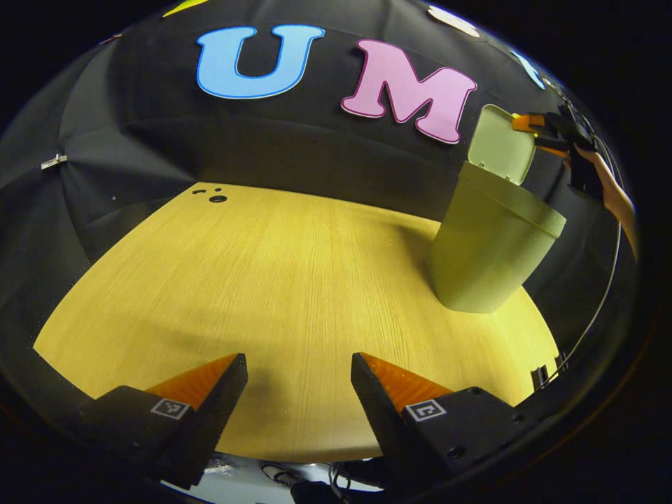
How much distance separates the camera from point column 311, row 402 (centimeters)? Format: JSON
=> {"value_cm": 19.6}
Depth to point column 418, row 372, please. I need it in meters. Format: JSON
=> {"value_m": 0.258}
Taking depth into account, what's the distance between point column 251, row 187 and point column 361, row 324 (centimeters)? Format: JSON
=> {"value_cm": 62.5}
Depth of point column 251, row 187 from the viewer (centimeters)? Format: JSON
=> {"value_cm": 70.0}
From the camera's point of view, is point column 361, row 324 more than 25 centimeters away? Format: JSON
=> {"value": true}
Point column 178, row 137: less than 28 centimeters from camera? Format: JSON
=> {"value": false}
